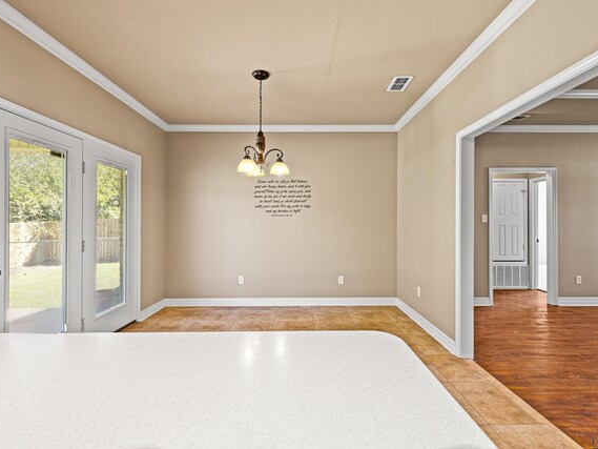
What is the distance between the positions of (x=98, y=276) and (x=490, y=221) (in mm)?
5357

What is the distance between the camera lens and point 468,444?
463 mm

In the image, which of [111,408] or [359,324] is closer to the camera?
[111,408]

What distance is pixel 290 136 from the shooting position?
16.6ft

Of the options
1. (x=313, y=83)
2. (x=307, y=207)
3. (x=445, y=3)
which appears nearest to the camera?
(x=445, y=3)

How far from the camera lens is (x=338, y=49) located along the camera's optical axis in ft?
9.45

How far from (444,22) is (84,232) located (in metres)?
3.60

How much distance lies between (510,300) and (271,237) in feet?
13.2

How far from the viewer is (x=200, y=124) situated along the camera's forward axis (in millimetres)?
5026

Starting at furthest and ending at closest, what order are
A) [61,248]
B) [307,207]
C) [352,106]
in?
1. [307,207]
2. [352,106]
3. [61,248]

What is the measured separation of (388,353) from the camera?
823 millimetres

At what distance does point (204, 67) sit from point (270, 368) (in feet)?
10.4

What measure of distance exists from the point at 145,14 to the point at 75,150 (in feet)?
4.70

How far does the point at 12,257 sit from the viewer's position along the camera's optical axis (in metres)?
2.38

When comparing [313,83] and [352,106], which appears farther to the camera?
[352,106]

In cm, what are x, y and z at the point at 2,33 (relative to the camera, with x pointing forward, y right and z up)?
(232, -202, 130)

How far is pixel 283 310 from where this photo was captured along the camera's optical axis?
15.8 feet

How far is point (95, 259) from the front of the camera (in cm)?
345

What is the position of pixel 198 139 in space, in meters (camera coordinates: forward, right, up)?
(5.11, -1.53, 1.29)

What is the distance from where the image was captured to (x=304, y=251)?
5093 millimetres

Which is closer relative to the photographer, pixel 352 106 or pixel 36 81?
pixel 36 81

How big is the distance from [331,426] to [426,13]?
273cm

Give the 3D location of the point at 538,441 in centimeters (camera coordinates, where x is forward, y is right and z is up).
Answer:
(194, 140, -127)
